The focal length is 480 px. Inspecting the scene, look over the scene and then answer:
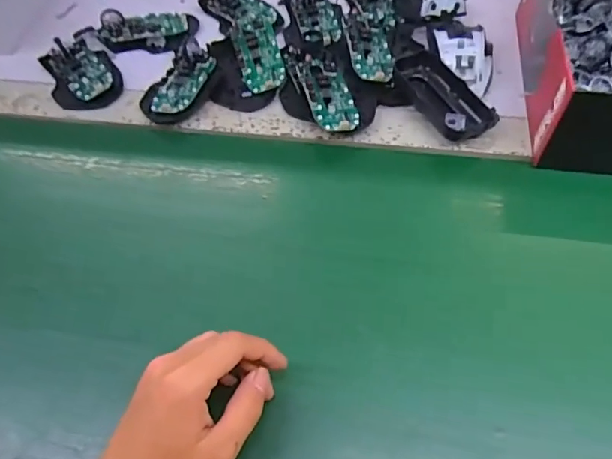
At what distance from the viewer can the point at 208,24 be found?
0.583 metres

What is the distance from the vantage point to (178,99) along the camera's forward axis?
49.2cm

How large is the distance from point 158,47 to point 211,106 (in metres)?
0.129

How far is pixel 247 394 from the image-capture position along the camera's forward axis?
28.9 centimetres

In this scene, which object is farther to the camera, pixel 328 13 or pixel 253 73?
pixel 328 13

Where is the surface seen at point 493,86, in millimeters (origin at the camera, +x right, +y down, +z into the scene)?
(196, -149, 499)

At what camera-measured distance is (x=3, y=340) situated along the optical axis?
1.796 feet

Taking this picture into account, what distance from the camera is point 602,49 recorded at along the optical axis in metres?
0.459

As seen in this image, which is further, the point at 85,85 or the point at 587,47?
the point at 85,85

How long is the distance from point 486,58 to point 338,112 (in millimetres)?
170

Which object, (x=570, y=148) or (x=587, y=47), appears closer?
(x=570, y=148)

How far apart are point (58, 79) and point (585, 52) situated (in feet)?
1.811

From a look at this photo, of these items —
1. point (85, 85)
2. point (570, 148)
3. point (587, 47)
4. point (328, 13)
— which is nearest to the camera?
point (570, 148)

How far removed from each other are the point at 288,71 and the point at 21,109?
0.966 ft

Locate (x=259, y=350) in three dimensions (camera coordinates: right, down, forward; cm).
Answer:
(-3.0, 7.8, 30.7)

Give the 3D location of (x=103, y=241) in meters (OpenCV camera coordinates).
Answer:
(-0.267, 0.016, 0.627)

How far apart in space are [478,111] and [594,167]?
112mm

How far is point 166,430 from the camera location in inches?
10.36

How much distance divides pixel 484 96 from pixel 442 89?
0.046m

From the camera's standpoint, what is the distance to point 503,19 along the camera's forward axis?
0.561 meters

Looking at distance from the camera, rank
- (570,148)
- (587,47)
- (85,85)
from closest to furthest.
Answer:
(570,148)
(587,47)
(85,85)

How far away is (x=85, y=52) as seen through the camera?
55.1 centimetres

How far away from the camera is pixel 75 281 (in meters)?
0.587
